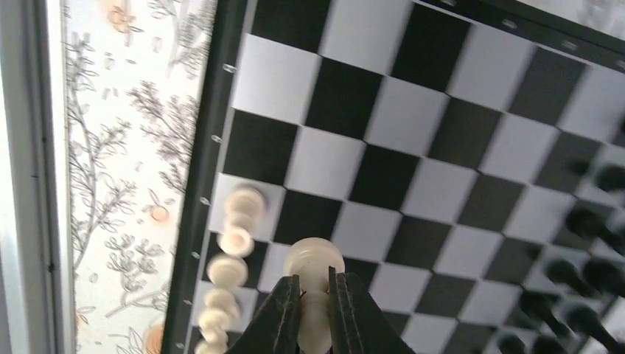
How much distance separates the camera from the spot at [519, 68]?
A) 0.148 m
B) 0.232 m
A
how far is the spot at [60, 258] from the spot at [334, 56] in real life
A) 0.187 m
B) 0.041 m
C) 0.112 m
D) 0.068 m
A
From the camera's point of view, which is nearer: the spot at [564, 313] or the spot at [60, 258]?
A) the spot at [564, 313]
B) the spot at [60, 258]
B
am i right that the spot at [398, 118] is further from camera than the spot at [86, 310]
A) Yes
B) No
B
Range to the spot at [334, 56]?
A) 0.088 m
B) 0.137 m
B
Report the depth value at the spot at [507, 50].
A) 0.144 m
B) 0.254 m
A
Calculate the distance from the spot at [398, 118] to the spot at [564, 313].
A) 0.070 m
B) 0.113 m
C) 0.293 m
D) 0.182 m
D
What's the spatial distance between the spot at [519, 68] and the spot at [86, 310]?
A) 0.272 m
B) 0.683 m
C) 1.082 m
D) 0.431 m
A
